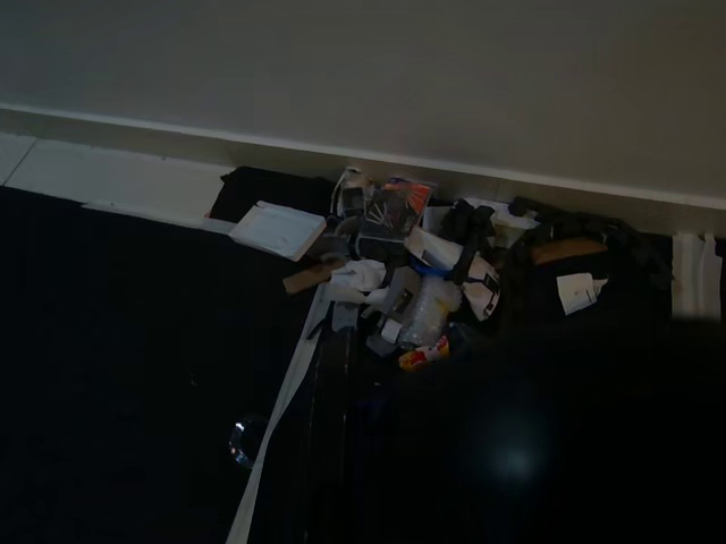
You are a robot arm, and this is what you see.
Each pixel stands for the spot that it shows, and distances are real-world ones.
Question: Based on this photo, what's the distance between the spot at (271, 210) and the spot at (532, 265)? No need to be exact.
Answer: 423 millimetres

Question: Work out how far the spot at (271, 210) is from the camera's viewpoint. No need to be exact.
Answer: 764 millimetres

Question: I'm trying to figure out if the spot at (354, 133) or the spot at (659, 264) is closer to the camera. Which?
Answer: the spot at (659, 264)

Question: What's the distance from my viewpoint to the spot at (406, 262)? No need to be exact.
Answer: 677 millimetres

Question: depth of the spot at (532, 265)
No need to be exact.
Answer: 673 millimetres

Question: Can you tell me whether the spot at (108, 271) or the spot at (149, 445) is closer to the camera?
Answer: the spot at (149, 445)

